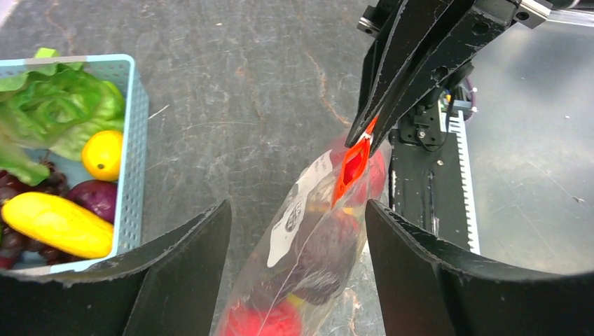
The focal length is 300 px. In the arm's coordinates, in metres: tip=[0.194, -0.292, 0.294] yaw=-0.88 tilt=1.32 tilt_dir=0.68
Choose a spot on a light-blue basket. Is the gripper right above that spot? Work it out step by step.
Light-blue basket: at (112, 68)
Going straight down, the gripper lands at: (293, 272)
Error right in the picture ~ -0.264 m
Error up in the picture ~ 0.271 m
Picture right, in the arm's axes = (cos(yaw), sin(yaw)) = (cos(-0.88), sin(-0.88)) = (0.637, -0.771)
Picture up, in the arm's axes = (-sin(yaw), cos(yaw)) = (0.771, 0.637)
Move = error right * picture right + error up * picture up = -0.264 * (0.637, -0.771) + 0.271 * (0.771, 0.637) = (0.041, 0.376) m
Goal = tip + move = (0.194, -0.292) + (0.041, 0.376) = (0.235, 0.084) m
Length of the move = sqrt(0.041**2 + 0.376**2) = 0.378 m
Lined up (within 0.02 m)? 0.378 >= 0.02, so no
